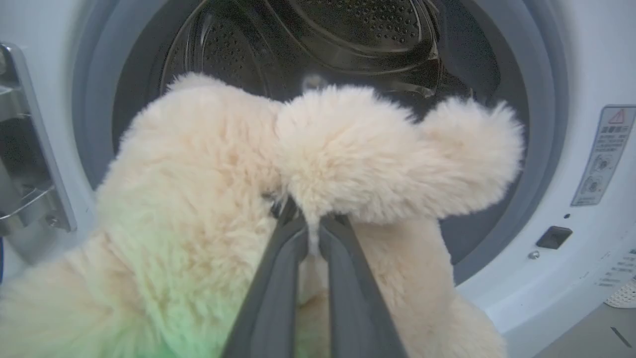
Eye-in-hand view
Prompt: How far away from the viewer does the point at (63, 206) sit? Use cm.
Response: That's 18.9 centimetres.

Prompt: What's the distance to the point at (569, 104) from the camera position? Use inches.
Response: That's 5.6 inches.

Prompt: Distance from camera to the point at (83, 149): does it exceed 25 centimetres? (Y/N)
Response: N

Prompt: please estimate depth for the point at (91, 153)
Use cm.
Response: Somewhere near 16.5 centimetres.

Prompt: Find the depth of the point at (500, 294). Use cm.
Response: Roughly 23.2 centimetres from the viewpoint.

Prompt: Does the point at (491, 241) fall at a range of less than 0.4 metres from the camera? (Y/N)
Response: Y

